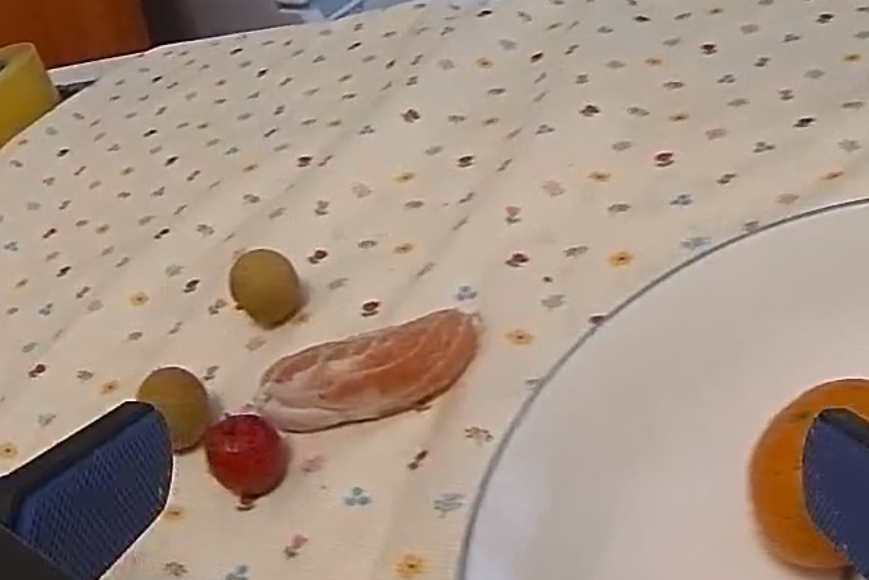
Need the peeled pomelo segment at column 376, row 375's length.
A) 72 millimetres
B) 42 millimetres

A)

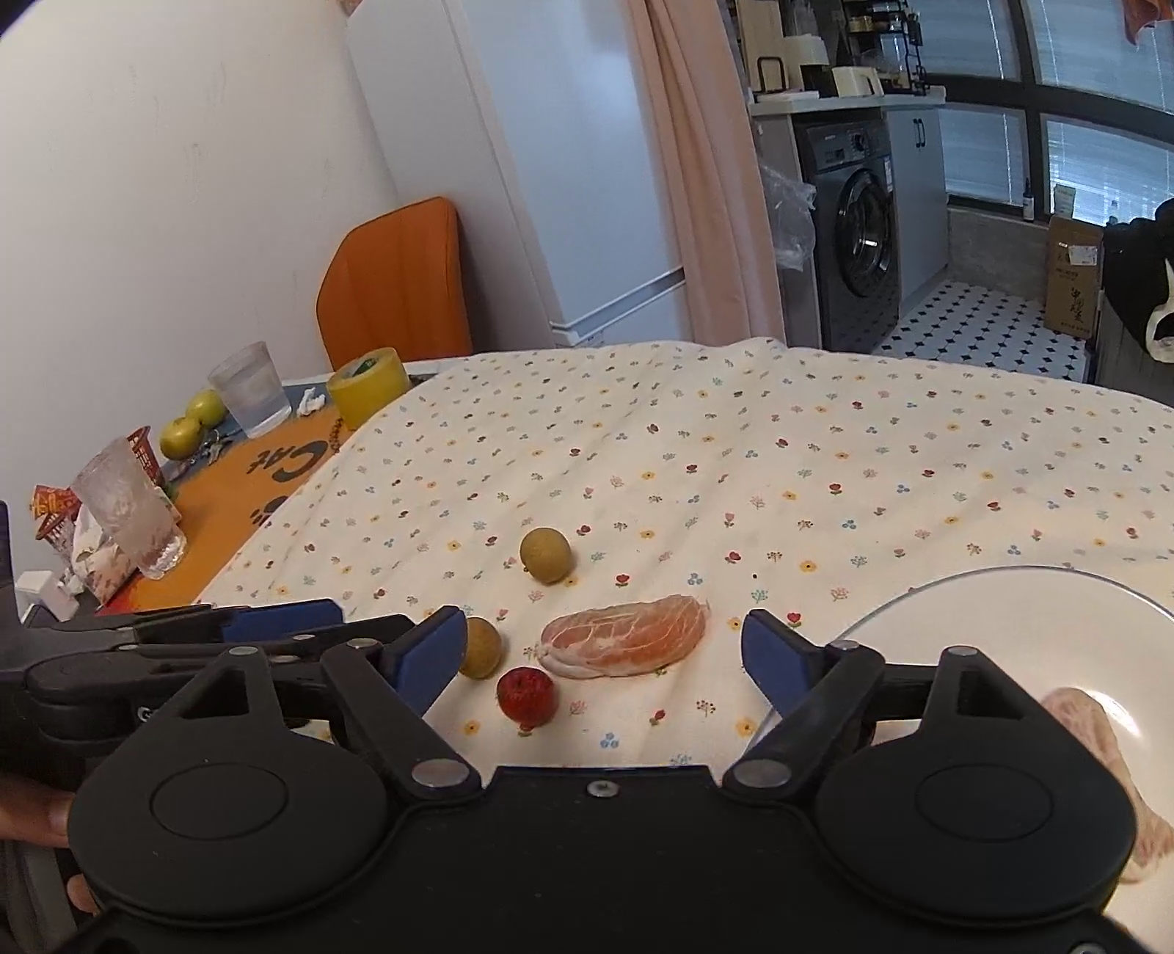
Need the peeled pink pomelo segment at column 633, row 637's length.
A) 41 millimetres
B) 24 millimetres
C) 71 millimetres

C)

